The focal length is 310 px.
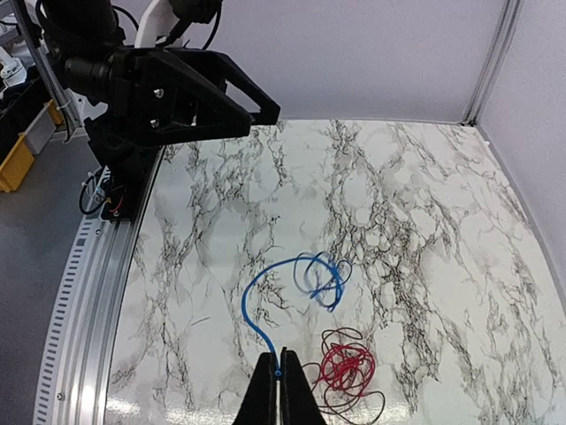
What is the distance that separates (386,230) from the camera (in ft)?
1.464

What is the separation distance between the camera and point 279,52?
0.566 m

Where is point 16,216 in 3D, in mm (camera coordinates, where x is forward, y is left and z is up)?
(488, 555, -13)

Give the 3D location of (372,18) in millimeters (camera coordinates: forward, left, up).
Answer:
(495, -190, 375)

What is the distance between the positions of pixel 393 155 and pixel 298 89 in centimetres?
25.3

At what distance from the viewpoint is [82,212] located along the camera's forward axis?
19.21 inches

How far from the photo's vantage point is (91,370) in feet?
1.059

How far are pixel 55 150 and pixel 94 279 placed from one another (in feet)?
1.365

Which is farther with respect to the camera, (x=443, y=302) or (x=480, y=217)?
(x=480, y=217)

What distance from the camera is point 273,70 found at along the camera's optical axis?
59.7 centimetres

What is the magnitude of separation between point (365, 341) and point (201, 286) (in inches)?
9.04

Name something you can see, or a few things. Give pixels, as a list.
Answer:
- blue cable [244, 301]

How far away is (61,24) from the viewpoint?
0.168 m

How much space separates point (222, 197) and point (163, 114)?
309 mm

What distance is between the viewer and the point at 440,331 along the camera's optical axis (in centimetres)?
34.5

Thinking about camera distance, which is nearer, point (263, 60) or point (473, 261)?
point (473, 261)

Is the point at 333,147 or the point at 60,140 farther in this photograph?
the point at 60,140

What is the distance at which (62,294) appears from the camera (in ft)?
1.280
